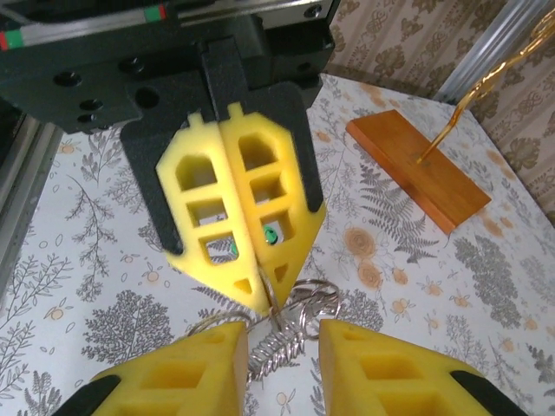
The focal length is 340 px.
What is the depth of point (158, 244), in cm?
30.7
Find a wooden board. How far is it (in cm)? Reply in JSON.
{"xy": [436, 184], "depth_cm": 47.7}
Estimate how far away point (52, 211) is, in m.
0.294
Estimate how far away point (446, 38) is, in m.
0.672
